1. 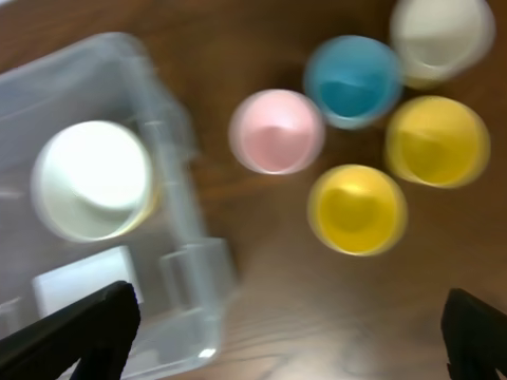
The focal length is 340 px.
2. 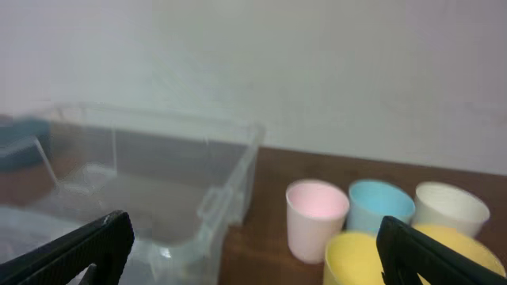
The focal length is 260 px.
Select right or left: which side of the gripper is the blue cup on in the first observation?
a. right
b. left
a. right
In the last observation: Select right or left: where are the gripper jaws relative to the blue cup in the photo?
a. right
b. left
b. left
